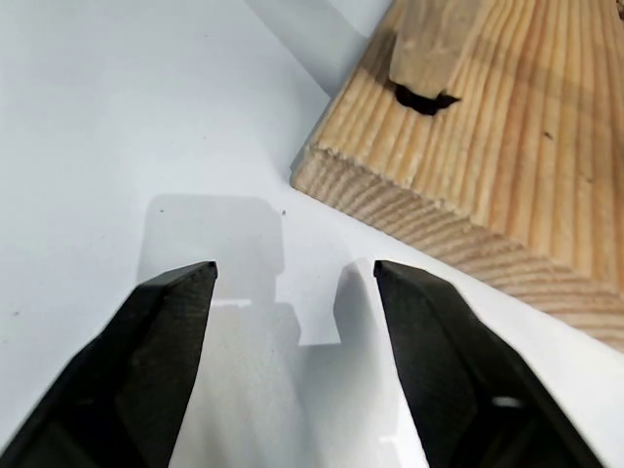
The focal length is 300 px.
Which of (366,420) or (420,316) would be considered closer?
(420,316)

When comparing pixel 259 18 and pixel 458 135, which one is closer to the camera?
pixel 458 135

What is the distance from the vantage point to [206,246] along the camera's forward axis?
11.1 cm

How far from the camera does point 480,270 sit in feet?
0.387

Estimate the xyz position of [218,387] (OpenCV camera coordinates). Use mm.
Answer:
(-28, 44, 95)

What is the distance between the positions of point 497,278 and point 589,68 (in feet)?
0.419

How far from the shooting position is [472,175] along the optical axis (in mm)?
103

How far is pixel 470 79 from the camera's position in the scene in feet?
0.403

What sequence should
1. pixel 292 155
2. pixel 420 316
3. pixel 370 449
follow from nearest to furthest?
pixel 420 316
pixel 370 449
pixel 292 155

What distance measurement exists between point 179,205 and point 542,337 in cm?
15.5

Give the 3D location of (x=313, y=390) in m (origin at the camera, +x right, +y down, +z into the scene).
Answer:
(0.002, 0.047, 0.099)

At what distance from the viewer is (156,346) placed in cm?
6.5

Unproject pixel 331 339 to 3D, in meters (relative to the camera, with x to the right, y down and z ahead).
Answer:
(0.009, 0.032, 0.106)

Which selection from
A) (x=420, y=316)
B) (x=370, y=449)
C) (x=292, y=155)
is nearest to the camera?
(x=420, y=316)

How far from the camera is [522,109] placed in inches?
4.83

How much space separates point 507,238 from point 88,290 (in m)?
0.141

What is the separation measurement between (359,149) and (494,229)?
2.03 inches

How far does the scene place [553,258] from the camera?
9.7 cm

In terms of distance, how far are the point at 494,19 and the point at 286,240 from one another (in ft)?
0.512

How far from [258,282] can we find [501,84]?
13.2cm

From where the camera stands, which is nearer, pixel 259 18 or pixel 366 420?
pixel 366 420

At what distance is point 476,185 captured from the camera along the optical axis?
0.102 meters

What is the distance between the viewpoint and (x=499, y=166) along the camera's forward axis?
107 mm
